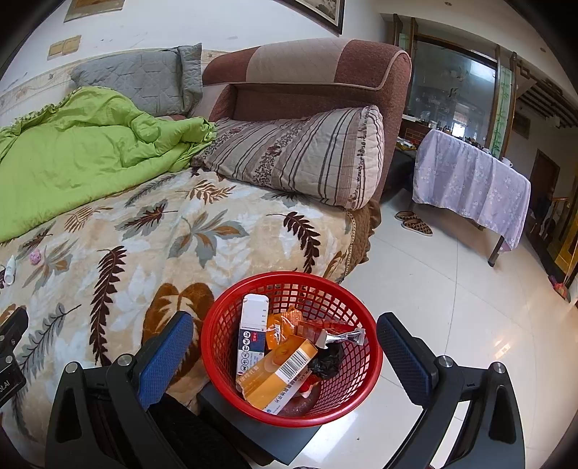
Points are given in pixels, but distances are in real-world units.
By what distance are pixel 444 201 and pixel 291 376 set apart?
172.0 cm

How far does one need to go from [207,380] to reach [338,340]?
0.694 feet

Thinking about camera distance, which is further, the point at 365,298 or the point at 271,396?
the point at 365,298

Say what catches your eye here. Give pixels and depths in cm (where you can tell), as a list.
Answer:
- white tiled floor [451,306]: 84.7 cm
- silver foil wrapper [343,337]: 23.1 cm
- red mesh basket [356,389]
- orange carton [278,375]: 22.2 cm
- lilac floral cloth [469,187]: 114.2 cm

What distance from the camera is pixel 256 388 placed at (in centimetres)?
21.1

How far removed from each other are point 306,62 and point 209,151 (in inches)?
17.80

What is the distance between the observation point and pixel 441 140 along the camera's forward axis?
1145 millimetres

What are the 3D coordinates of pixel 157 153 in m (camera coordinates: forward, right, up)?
(0.604, -0.426, 0.323)

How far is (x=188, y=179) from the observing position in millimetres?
599

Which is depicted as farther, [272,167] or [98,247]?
[272,167]

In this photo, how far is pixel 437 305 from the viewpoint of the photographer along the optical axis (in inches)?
33.72

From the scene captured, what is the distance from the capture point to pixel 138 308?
0.235 meters

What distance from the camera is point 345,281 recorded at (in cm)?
94.3

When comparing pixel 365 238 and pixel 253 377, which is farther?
pixel 365 238

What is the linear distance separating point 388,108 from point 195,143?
2.103 feet

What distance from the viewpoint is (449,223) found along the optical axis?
162.5cm

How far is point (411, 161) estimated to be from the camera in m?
1.654

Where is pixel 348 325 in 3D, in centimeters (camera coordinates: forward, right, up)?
(26.4, 8.1, -9.7)
